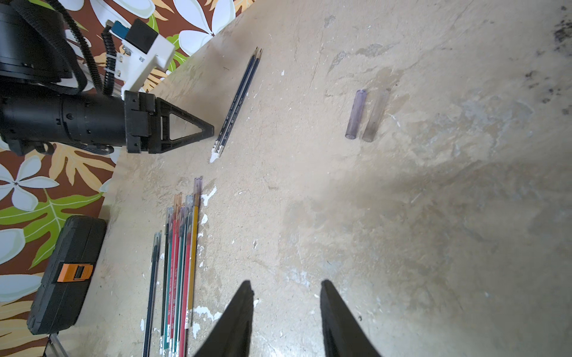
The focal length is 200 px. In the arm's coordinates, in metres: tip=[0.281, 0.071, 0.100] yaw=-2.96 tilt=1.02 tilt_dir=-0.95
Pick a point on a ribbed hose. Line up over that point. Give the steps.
Ribbed hose: pixel (108, 40)
Spot straight below the gripper: (349, 285)
Error right in the picture ≈ -0.196 m
Error up in the picture ≈ 0.236 m
Picture right, in the arm's axes = (cos(yaw), sin(yaw)) = (cos(-2.96), sin(-2.96)) = (-0.984, -0.181)
Picture up, in the arm's axes = (-sin(yaw), cos(yaw)) = (0.181, -0.984)
Move = error right × picture right + error up × picture up = -0.196 × (-0.984, -0.181) + 0.236 × (0.181, -0.984) = (0.236, -0.197) m
Goal = tip + move = (0.281, 0.071) + (0.236, -0.197) = (0.517, -0.126) m
Distance to move = √(0.236² + (-0.197)²) = 0.307 m
Lined up already (within 0.02 m)? 0.307 ≥ 0.02, so no
